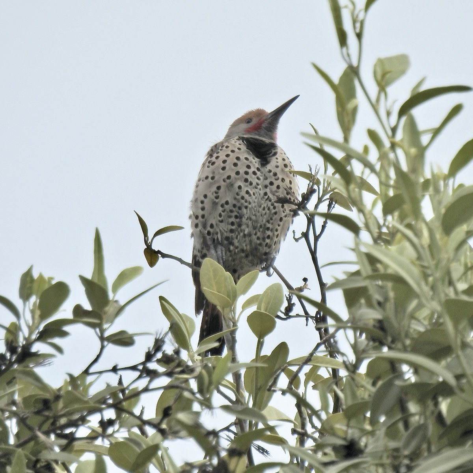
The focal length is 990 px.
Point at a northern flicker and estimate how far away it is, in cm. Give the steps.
Position in the image: (241, 205)
Opposite edges: (211, 352), (264, 110)
Span in pixels = √((264 - 211)² + (352 - 110)²) = 248 px
Actual span ≈ 25.5 cm
Depth = focal length · actual span / span in pixels = 990 · 25.5 / 248 = 101.8 cm
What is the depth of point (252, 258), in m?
1.032
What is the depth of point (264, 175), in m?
1.012
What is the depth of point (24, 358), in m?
0.542
